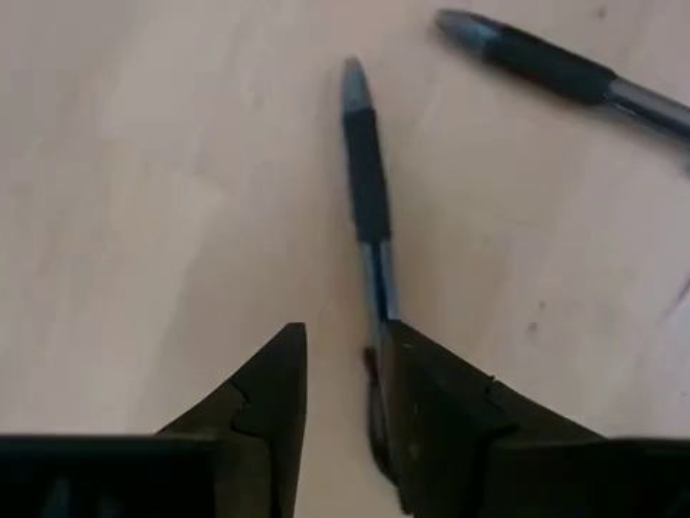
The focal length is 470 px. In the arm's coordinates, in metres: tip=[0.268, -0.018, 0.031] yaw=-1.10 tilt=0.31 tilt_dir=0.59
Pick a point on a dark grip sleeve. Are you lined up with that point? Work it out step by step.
Dark grip sleeve: pixel (361, 134)
Spot straight below the gripper: (327, 318)
Offset right in the picture ≈ 0.011 m
Offset up in the picture ≈ 0.056 m
Picture right, in the arm's axes = (cos(yaw), sin(yaw)) = (cos(-1.10), sin(-1.10)) = (0.454, -0.891)
Picture up, in the arm's axes = (-sin(yaw), cos(yaw)) = (0.891, 0.454)
Move = offset right × picture right + offset up × picture up = 0.011 × (0.454, -0.891) + 0.056 × (0.891, 0.454) = (0.055, 0.016) m
New position = tip + move = (0.268, -0.018) + (0.055, 0.016) = (0.323, -0.002) m
Length of the move = √(0.055² + 0.016²) = 0.057 m
Lined up (within 0.02 m)? 0.057 ≥ 0.02, so no
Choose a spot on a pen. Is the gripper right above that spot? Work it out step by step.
Pen: pixel (571, 76)
Spot straight below the gripper: (327, 318)
Offset right in the picture ≈ 0.071 m
Offset up in the picture ≈ 0.071 m
Picture right, in the arm's axes = (cos(yaw), sin(yaw)) = (cos(-1.10), sin(-1.10)) = (0.454, -0.891)
Picture up, in the arm's axes = (-sin(yaw), cos(yaw)) = (0.891, 0.454)
Move = offset right × picture right + offset up × picture up = 0.071 × (0.454, -0.891) + 0.071 × (0.891, 0.454) = (0.095, -0.031) m
New position = tip + move = (0.268, -0.018) + (0.095, -0.031) = (0.363, -0.049) m
Length of the move = √(0.095² + (-0.031)²) = 0.100 m
Lined up (within 0.02 m)? 0.100 ≥ 0.02, so no
